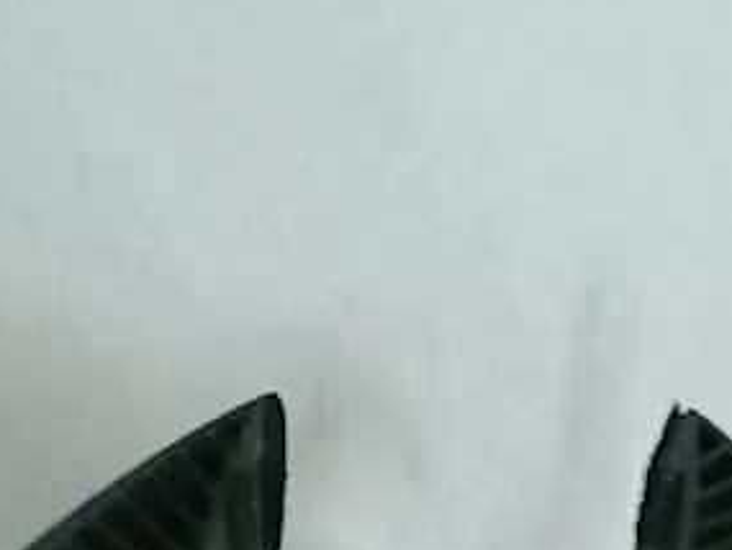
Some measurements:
Estimate the camera's range to the point at column 373, row 402. 19.2 cm.
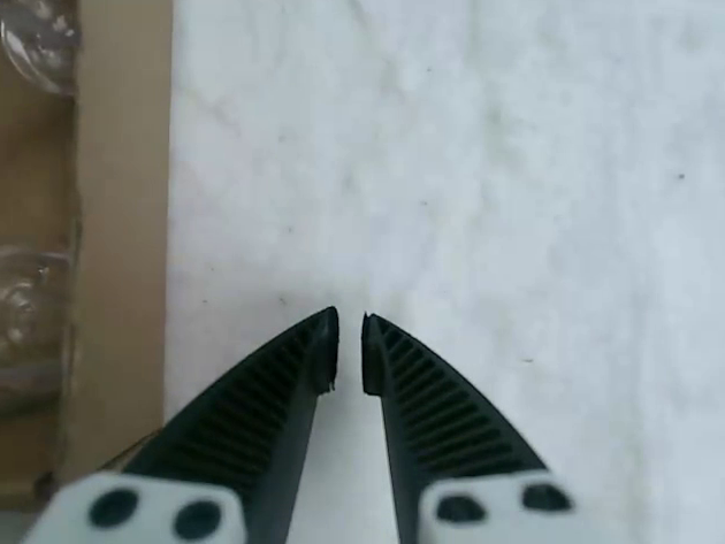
Estimate the camera's range to the point at column 264, row 326. 16.8 cm.
